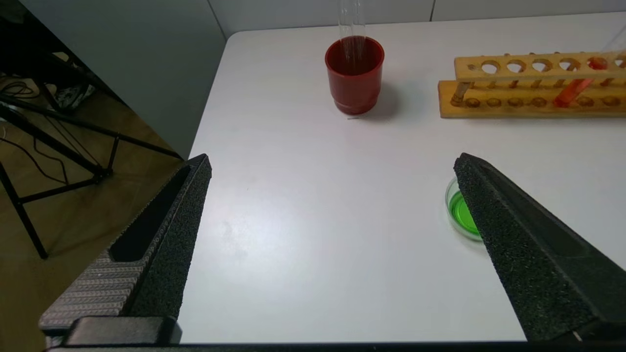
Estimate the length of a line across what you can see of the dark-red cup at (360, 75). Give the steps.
True size ≈ 7.2 cm
Edges: (328, 75), (381, 75)
Size in pixels = 381 − 328 = 53 px
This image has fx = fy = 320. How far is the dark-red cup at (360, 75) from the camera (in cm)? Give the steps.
Depth = focal length × true size ÷ size in pixels = 320 × 7.2 ÷ 53 = 43.5 cm
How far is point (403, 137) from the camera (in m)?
0.470
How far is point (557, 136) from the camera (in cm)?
43.2
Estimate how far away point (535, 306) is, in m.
0.078
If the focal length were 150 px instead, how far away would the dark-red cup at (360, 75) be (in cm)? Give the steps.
Depth = focal length × true size ÷ size in pixels = 150 × 7.2 ÷ 53 = 20.4 cm
